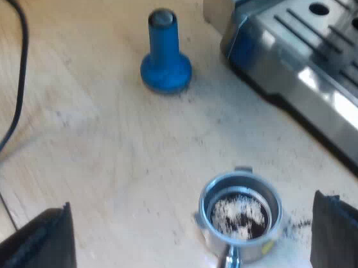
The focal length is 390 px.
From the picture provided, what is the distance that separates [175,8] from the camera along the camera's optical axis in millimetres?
456

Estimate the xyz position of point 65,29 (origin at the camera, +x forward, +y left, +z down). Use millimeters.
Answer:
(438, 124, -115)

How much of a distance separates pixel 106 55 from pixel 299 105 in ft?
0.671

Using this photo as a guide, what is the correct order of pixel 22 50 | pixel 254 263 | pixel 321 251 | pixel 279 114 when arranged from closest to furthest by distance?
1. pixel 321 251
2. pixel 254 263
3. pixel 279 114
4. pixel 22 50

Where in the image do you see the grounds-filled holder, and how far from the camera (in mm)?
(239, 216), 299 mm

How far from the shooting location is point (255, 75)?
14.46 inches

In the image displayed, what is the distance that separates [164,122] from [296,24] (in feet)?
0.489

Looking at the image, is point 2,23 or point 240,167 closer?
point 240,167

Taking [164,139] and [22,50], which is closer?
[164,139]

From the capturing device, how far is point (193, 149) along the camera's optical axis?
351 mm

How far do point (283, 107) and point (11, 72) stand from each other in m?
0.272

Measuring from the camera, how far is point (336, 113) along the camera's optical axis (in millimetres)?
310

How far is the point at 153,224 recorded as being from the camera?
1.028 feet

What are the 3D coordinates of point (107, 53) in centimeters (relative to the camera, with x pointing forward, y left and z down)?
(41.8, 7.5, -8.5)

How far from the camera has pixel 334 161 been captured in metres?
0.342

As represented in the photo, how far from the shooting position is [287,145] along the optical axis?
0.352 meters

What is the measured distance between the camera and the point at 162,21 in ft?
1.113
